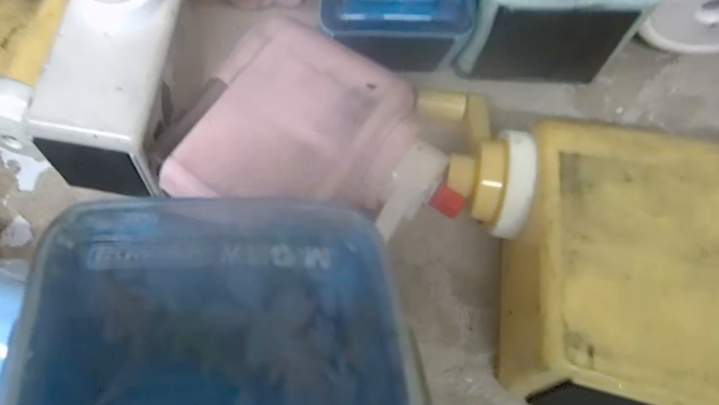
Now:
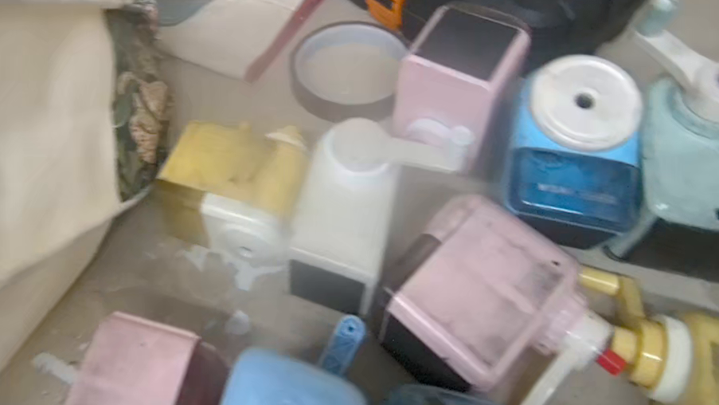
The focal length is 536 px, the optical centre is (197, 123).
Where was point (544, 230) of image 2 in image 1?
[367, 50]
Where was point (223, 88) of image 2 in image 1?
out of view
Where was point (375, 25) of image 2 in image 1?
out of view
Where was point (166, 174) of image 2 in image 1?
out of view
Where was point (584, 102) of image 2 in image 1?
out of view
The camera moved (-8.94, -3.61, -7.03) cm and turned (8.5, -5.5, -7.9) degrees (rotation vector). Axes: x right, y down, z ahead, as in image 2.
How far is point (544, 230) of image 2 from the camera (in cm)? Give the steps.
Same point in image 1: (367, 50)
Lens distortion: small, but non-square pixels can throw off triangulation
Depth by eye ~ 28.5 cm
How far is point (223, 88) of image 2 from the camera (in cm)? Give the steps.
Same point in image 1: out of view, so can't triangulate
Depth by eye ~ 42.8 cm
